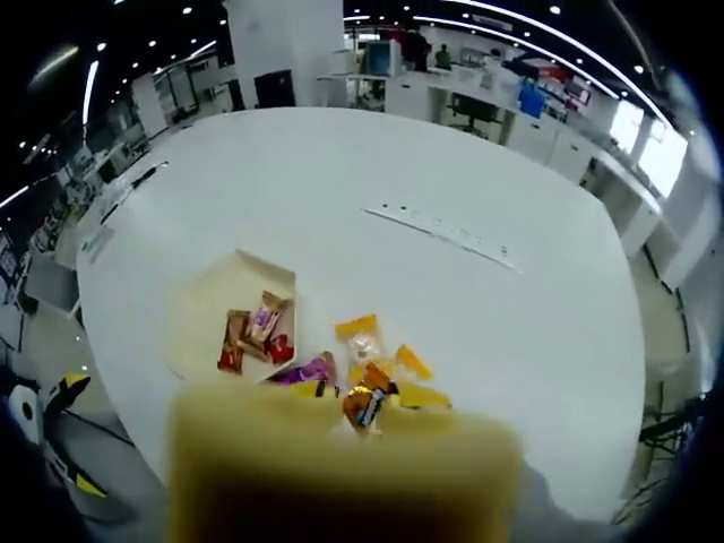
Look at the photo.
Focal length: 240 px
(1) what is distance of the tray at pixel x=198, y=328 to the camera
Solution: Its depth is about 28.0 centimetres.
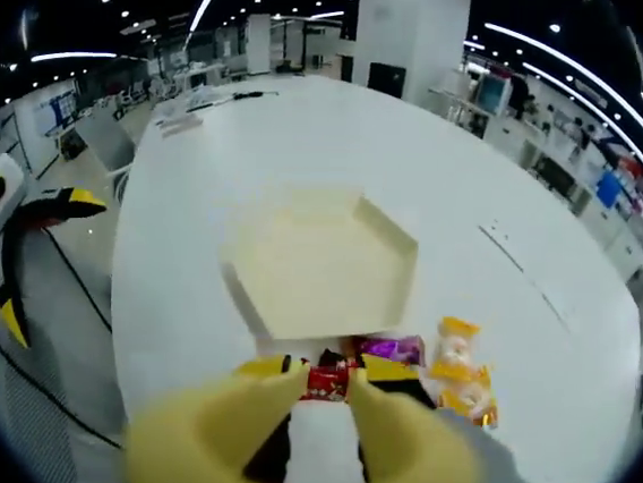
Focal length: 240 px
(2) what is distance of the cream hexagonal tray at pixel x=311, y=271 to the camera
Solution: Its depth is about 26.8 centimetres.
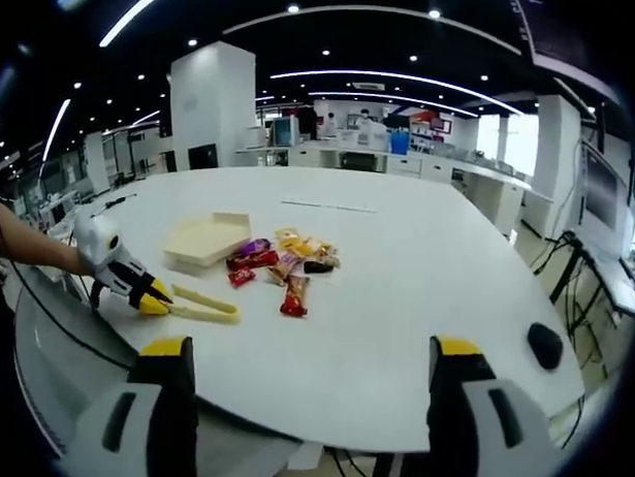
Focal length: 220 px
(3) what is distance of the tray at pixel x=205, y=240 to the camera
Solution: Its depth is about 44.5 centimetres.
